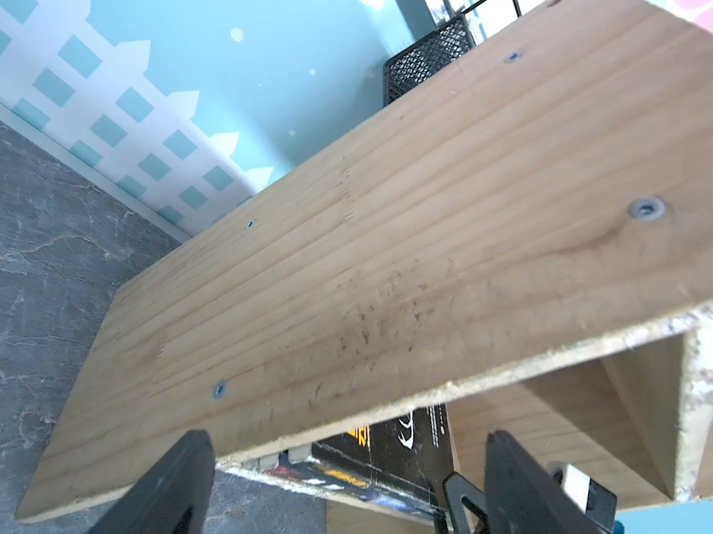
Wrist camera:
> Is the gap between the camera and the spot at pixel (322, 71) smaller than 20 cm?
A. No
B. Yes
A
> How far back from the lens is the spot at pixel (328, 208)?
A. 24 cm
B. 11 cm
A
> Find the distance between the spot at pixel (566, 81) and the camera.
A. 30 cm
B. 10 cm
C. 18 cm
C
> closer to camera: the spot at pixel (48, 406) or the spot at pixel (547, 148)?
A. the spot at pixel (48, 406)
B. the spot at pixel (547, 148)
B
